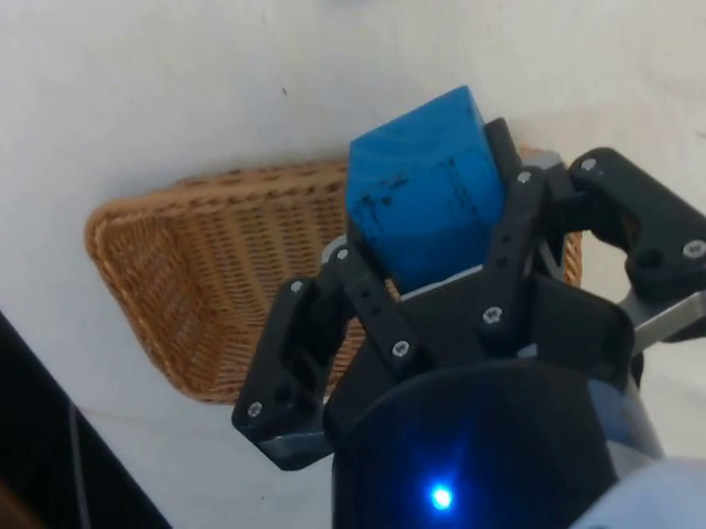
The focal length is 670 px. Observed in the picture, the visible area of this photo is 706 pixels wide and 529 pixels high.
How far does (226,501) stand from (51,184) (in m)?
0.392

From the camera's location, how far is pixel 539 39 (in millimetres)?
386

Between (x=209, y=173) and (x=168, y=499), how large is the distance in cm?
41.3

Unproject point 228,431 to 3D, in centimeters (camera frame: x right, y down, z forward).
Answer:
(-11.9, 14.7, 63.4)

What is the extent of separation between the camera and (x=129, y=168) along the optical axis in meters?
0.459

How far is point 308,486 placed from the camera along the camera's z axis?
2.242ft

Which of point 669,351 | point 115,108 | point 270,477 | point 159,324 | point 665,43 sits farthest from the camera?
point 270,477

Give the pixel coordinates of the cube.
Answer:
(425, 187)

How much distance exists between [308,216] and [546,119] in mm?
166

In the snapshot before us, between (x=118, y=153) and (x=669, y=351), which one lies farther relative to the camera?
(x=669, y=351)

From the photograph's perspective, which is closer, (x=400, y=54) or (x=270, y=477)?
(x=400, y=54)

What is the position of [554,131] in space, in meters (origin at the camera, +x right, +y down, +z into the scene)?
(0.124, -0.090, 0.422)

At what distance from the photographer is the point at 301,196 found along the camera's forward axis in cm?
38.8

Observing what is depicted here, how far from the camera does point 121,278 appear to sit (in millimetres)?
438

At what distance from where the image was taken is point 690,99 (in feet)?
1.322

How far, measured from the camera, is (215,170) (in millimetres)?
454

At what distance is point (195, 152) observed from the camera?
17.60 inches

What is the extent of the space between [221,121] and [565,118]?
21.6cm
